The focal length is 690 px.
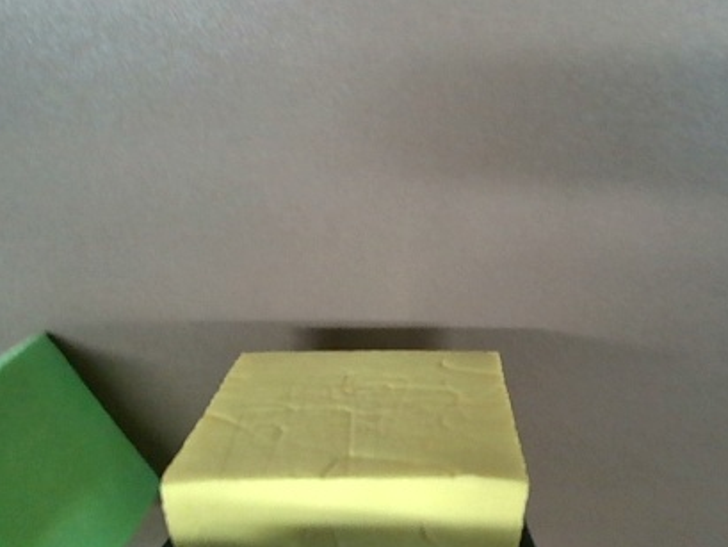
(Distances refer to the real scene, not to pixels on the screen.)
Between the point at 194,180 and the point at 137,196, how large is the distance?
1.7 centimetres

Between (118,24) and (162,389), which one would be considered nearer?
(118,24)

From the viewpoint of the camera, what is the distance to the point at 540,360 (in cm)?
19.5

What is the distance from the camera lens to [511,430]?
12.7cm

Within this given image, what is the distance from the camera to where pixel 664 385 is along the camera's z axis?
19.4cm

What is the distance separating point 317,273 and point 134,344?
5.9 cm

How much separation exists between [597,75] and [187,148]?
0.353 feet

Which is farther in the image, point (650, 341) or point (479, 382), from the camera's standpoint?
point (650, 341)

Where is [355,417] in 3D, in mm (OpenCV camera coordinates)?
(-2, 28, 135)

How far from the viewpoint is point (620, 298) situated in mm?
188

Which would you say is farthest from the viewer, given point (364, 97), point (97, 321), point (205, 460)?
point (97, 321)

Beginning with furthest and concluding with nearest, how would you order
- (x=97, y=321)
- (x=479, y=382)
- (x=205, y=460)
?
(x=97, y=321)
(x=479, y=382)
(x=205, y=460)

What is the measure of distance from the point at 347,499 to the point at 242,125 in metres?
0.107

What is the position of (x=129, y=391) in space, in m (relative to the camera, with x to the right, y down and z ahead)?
(-0.070, 0.035, 0.209)

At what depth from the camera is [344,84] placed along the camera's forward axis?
17.8 centimetres

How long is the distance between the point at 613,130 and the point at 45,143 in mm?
150

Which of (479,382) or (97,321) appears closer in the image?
(479,382)

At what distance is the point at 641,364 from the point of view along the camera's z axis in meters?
0.193

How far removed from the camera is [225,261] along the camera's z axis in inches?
7.65

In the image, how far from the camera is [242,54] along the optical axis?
17.8 centimetres

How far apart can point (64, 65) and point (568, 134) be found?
0.131 m

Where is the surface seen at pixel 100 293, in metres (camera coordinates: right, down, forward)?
(-0.075, 0.006, 0.200)

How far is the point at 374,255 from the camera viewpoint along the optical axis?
190 mm
